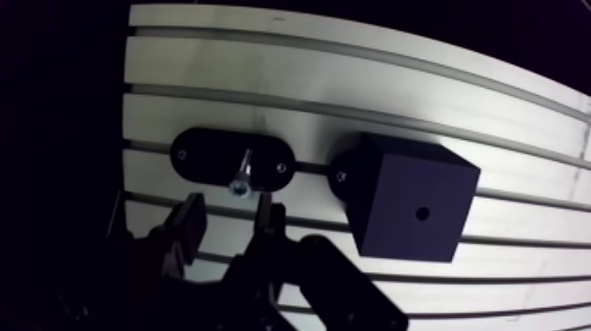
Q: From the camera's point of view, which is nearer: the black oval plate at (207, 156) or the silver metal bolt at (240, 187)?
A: Weighing the black oval plate at (207, 156) against the silver metal bolt at (240, 187) for camera distance, the nearer is the silver metal bolt.
